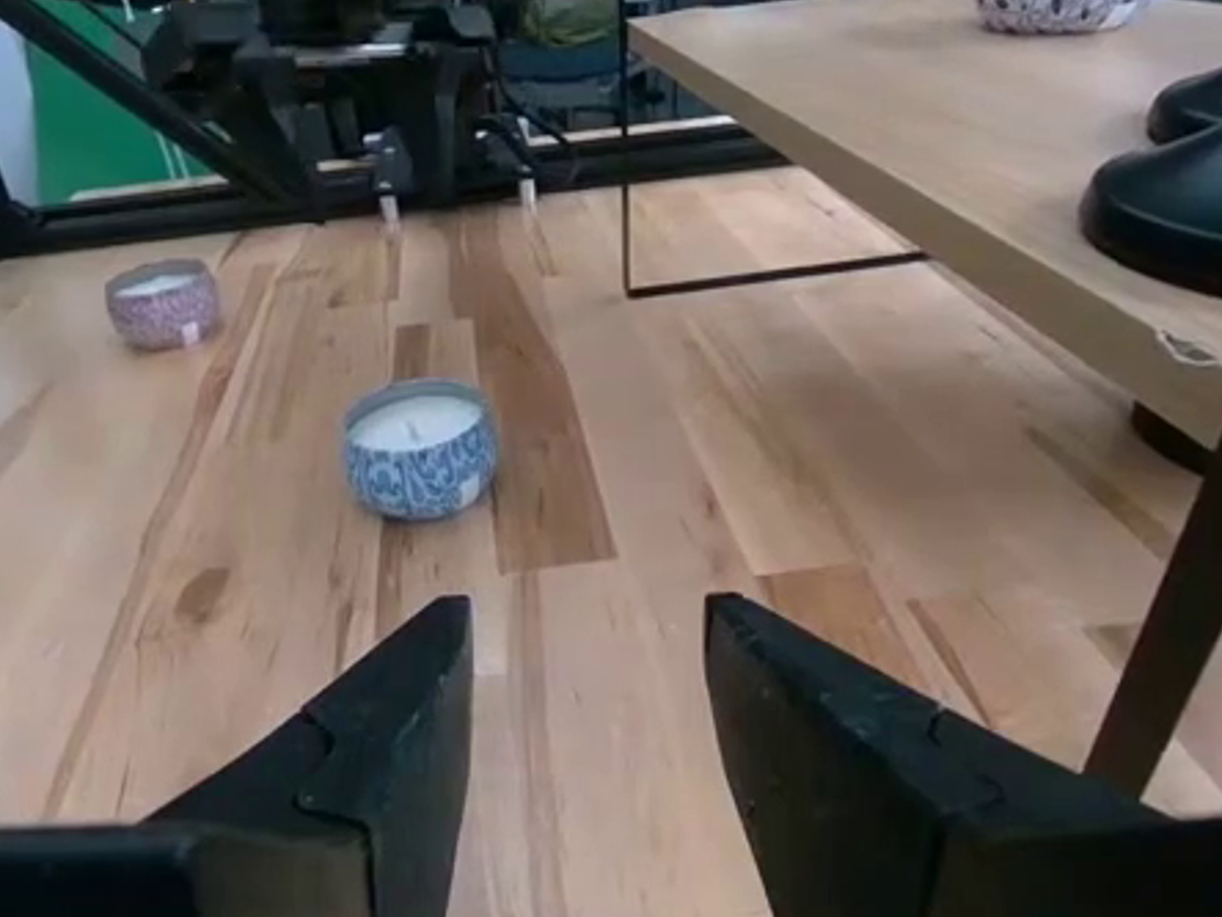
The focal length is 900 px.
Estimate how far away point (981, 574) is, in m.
0.30
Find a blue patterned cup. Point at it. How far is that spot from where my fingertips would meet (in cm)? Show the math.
Where the fingertips would meet: at (606, 628), depth ≈ 10.9 cm
Blue patterned cup: at (419, 430), depth ≈ 36.2 cm
Forward = object depth − fingertip depth = 36.2 − 10.9 = 25.3 cm
Right of the fingertips ≈ -5.1 cm
Down from the fingertips ≈ -3.7 cm
Distance = √(forward² + right² + down²) = √(25.3² + (-5.1)² + (-3.7)²) = 26.1 cm
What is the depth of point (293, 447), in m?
0.42
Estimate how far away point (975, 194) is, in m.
0.19
